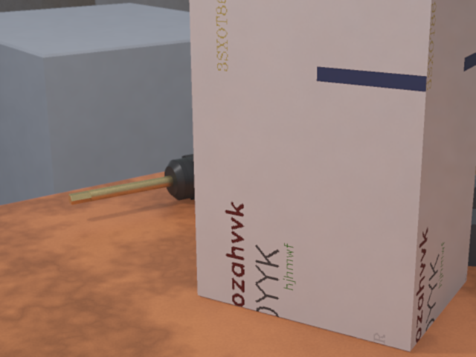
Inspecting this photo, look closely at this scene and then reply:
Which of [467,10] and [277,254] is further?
[277,254]

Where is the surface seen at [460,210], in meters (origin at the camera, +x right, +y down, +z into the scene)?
(0.083, 0.012, 0.303)

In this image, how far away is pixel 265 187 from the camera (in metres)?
0.288

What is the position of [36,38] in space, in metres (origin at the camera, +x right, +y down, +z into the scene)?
(-0.355, -0.247, 1.433)

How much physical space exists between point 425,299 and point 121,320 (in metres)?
0.110

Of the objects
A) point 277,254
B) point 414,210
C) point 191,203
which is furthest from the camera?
point 191,203

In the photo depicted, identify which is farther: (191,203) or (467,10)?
(191,203)

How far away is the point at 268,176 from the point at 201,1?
6.5 cm

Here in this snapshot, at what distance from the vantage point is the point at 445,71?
0.859 ft

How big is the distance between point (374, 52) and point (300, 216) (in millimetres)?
64

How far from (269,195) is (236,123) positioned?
0.092 ft

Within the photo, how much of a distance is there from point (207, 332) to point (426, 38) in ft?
0.419

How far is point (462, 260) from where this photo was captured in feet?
1.042

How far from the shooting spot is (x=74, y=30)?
5.042 ft

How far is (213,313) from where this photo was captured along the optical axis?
0.305 metres

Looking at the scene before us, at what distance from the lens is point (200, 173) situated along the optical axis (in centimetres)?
30.2

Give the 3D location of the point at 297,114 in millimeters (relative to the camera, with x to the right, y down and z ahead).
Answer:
(20, -22, 274)

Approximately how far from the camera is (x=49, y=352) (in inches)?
10.98

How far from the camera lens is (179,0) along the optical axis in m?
3.478

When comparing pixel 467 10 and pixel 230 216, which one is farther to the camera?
pixel 230 216

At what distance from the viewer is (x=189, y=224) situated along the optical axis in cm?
39.4

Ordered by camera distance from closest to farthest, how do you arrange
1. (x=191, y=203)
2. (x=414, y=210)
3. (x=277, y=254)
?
(x=414, y=210), (x=277, y=254), (x=191, y=203)

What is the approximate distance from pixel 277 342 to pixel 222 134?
0.250 feet
